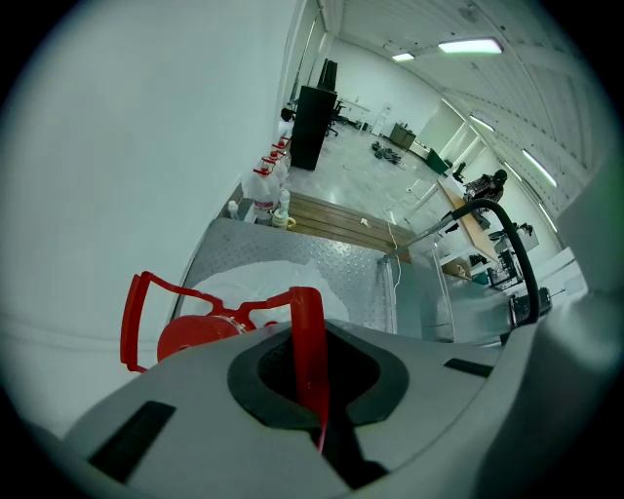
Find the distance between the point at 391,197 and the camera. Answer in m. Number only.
2.23
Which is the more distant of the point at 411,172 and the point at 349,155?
point at 411,172
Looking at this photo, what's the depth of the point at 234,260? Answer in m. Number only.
0.66
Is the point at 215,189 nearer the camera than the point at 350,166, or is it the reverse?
point at 215,189
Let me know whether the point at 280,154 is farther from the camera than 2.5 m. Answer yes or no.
no
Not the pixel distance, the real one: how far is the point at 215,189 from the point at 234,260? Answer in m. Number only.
0.42
